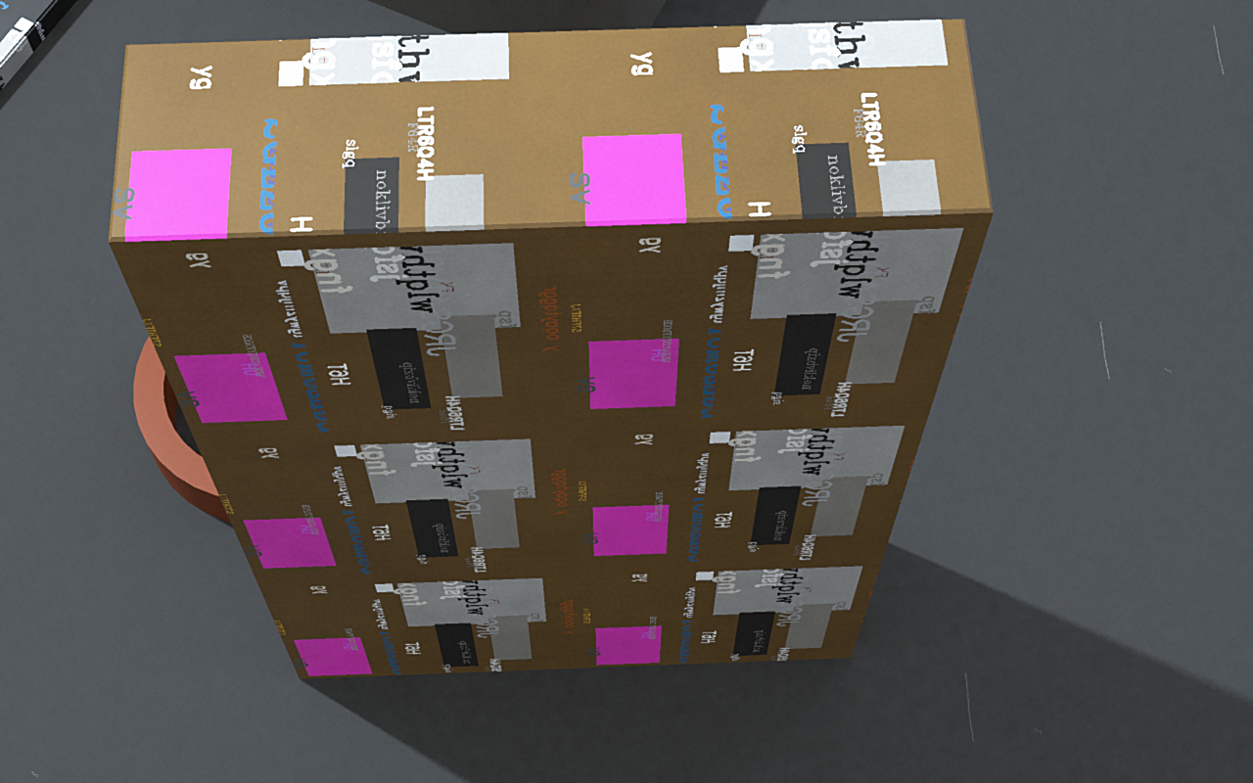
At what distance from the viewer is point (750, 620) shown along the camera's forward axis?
669 millimetres

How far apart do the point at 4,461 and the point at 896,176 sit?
16.71 inches

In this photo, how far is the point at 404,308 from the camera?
0.47m

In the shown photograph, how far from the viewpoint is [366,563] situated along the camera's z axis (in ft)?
2.00

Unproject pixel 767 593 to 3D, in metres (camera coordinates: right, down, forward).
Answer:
(0.046, 0.066, 0.648)

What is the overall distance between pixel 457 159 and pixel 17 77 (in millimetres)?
439

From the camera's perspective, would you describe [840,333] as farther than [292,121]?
Yes

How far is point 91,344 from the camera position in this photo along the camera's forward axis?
765 millimetres

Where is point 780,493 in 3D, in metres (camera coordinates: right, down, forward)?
(0.045, 0.030, 0.576)

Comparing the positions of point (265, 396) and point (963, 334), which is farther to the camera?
point (963, 334)

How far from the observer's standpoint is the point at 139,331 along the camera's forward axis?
2.519ft

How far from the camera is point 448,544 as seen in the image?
600mm

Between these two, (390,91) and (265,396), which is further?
(265,396)

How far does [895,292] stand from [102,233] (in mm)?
419

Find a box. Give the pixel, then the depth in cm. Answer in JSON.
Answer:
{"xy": [556, 326], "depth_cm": 48.1}

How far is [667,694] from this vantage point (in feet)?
2.30

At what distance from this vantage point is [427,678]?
0.70 m

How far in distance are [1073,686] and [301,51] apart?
386 mm
